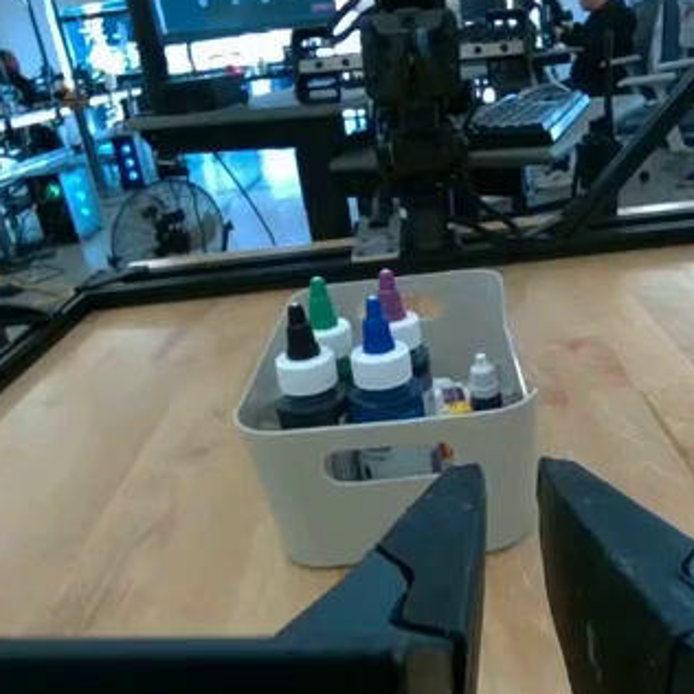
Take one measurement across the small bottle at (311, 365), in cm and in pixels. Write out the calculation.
Physical size ~ 2.7 cm
Edge pixels: (275, 367), (334, 364)
Size in pixels = sqrt((334 - 275)**2 + (367 - 364)**2) = 59 px
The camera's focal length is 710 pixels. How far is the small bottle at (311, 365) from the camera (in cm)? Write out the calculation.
Distance = focal length * physical size / size in pixels = 710 * 2.7 / 59 = 32.5 cm
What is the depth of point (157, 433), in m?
0.492
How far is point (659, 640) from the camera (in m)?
0.062
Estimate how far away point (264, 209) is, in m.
3.435
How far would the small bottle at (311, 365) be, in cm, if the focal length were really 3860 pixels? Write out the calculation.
Distance = focal length * physical size / size in pixels = 3860 * 2.7 / 59 = 176.6 cm
